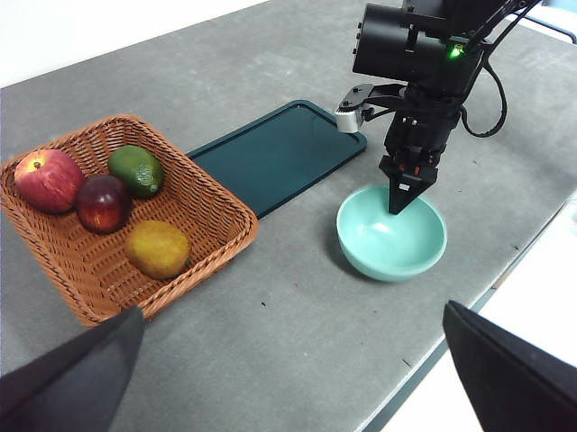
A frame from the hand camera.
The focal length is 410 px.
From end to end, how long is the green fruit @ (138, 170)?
7.5 cm
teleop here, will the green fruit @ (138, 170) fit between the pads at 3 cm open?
no
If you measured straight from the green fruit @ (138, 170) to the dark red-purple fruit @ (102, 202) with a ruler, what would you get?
6.2 cm
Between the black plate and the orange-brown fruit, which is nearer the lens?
the orange-brown fruit
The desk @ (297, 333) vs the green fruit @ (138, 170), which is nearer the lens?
the desk
